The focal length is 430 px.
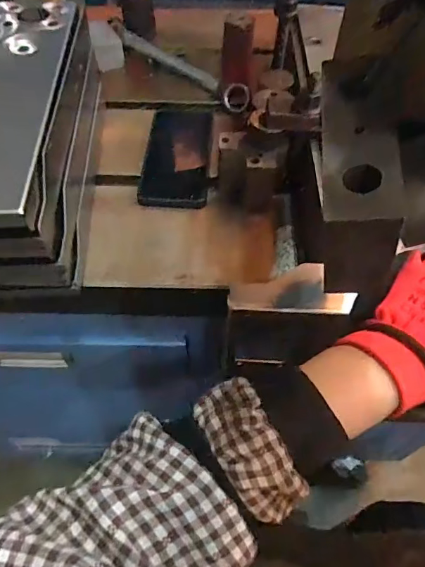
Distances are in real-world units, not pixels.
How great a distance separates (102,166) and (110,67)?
220mm

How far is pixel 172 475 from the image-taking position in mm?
227

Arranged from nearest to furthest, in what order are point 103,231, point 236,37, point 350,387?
point 350,387 < point 103,231 < point 236,37

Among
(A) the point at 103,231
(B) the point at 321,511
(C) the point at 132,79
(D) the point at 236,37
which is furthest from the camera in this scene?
(B) the point at 321,511

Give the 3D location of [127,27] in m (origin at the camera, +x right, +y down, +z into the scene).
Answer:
(-0.133, -0.398, 0.674)

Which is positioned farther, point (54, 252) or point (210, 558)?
point (54, 252)

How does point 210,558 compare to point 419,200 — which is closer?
point 419,200

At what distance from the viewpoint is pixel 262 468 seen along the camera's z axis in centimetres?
23.0

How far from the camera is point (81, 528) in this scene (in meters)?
0.216

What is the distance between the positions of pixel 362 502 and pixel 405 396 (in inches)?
37.30

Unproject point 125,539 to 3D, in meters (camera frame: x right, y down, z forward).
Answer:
(-0.042, 0.123, 0.208)

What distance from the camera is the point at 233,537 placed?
22.3 centimetres

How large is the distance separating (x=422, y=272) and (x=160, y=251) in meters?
0.251

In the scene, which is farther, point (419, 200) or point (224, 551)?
point (224, 551)

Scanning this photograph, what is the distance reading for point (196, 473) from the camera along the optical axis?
22.7 centimetres

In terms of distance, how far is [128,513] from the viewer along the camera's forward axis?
214 mm

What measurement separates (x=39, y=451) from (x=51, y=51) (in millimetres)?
785

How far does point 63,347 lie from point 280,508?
35.5cm

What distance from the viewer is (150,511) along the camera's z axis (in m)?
0.215

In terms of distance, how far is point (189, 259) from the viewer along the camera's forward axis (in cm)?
44.1

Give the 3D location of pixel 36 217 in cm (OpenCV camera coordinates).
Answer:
(-13.1, -4.9, 32.1)

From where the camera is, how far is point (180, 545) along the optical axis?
0.218 m

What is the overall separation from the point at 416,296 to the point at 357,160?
187 mm
